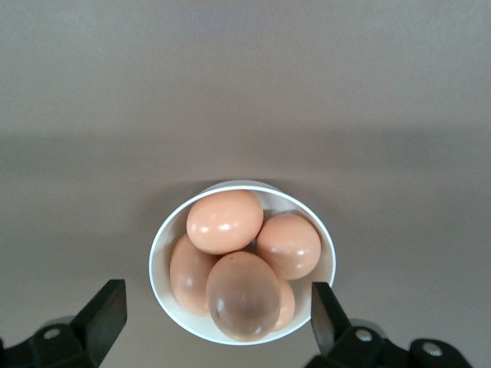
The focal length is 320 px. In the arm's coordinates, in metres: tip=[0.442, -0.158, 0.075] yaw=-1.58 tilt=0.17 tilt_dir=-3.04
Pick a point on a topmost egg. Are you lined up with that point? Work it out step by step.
Topmost egg: at (242, 297)
Going straight down, the gripper lands at: (222, 263)
Offset right in the image ~ 0.011 m
Offset up in the image ~ -0.009 m
Image right, in the arm's axes = (cos(yaw), sin(yaw)) = (cos(-1.58), sin(-1.58)) = (-0.009, -1.000)
Image up, in the arm's axes = (-sin(yaw), cos(yaw)) = (1.000, -0.009)
Move = offset right * image right + offset up * image up = 0.011 * (-0.009, -1.000) + (-0.009) * (1.000, -0.009) = (-0.009, -0.011) m
New position = tip + move = (0.442, -0.158) + (-0.009, -0.011) = (0.433, -0.169) m
Length of the move = sqrt((-0.009)**2 + (-0.011)**2) = 0.014 m
Lined up (within 0.02 m)? 0.014 < 0.02, so yes
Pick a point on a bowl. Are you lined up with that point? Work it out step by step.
Bowl: at (162, 282)
Going straight down, the gripper lands at: (222, 263)
Offset right in the image ~ -0.041 m
Offset up in the image ~ -0.026 m
Image right, in the arm's axes = (cos(yaw), sin(yaw)) = (cos(-1.58), sin(-1.58)) = (-0.009, -1.000)
Image up, in the arm's axes = (-sin(yaw), cos(yaw)) = (1.000, -0.009)
Move = offset right * image right + offset up * image up = -0.041 * (-0.009, -1.000) + (-0.026) * (1.000, -0.009) = (-0.026, 0.041) m
New position = tip + move = (0.442, -0.158) + (-0.026, 0.041) = (0.416, -0.117) m
Length of the move = sqrt((-0.026)**2 + 0.041**2) = 0.049 m
Lined up (within 0.02 m)? 0.049 >= 0.02, so no
